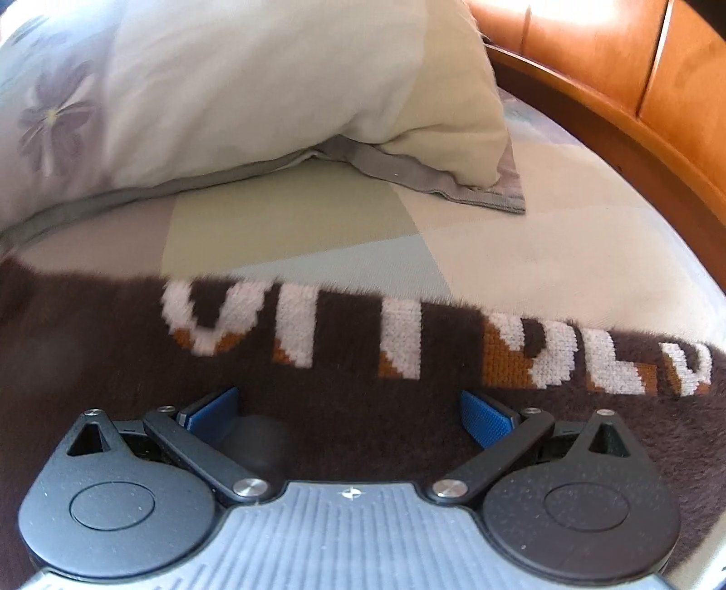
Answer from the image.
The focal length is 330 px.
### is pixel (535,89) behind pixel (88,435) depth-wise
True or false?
true

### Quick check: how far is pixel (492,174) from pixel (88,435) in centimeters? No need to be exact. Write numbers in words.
twenty-six centimetres

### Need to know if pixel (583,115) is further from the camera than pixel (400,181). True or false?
true

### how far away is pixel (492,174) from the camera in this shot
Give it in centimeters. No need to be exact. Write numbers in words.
twenty-one centimetres

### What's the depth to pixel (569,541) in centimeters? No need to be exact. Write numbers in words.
four centimetres

